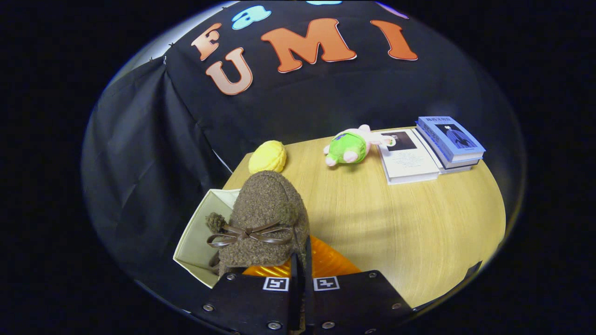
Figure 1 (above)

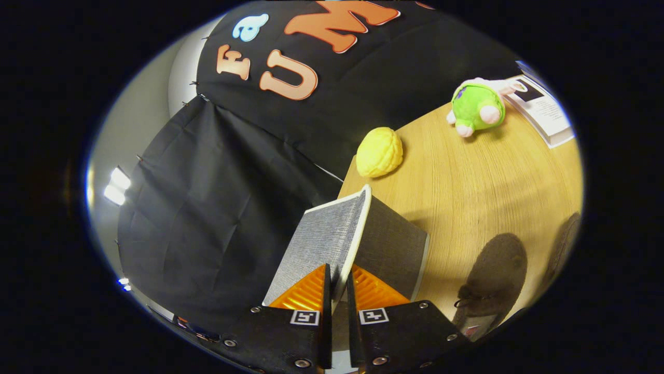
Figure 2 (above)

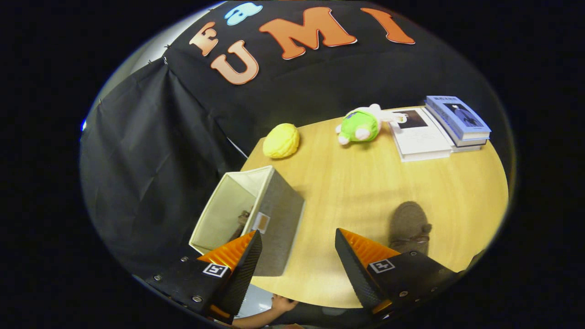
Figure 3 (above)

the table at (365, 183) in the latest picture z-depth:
37.1 centimeters
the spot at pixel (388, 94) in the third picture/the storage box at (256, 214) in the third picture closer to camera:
the storage box at (256, 214) in the third picture
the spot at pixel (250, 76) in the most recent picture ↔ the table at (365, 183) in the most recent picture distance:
83.4 centimeters
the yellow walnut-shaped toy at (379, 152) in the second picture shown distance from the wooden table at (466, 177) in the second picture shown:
25.4 centimeters
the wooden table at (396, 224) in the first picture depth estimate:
30.2 centimeters
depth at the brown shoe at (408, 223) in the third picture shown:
20.4 centimeters
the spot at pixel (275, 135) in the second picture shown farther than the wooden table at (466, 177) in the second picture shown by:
82.3 centimeters
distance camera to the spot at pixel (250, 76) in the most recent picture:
65.8 centimeters
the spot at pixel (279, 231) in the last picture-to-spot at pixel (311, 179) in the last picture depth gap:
18.3 centimeters
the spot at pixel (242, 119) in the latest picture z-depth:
94.1 centimeters
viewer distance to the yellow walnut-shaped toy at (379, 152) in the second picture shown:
44.8 centimeters
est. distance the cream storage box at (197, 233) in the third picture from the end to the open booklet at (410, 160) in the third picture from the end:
63.8 centimeters
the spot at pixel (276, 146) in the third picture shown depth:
57.7 centimeters
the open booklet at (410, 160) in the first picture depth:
38.0 centimeters
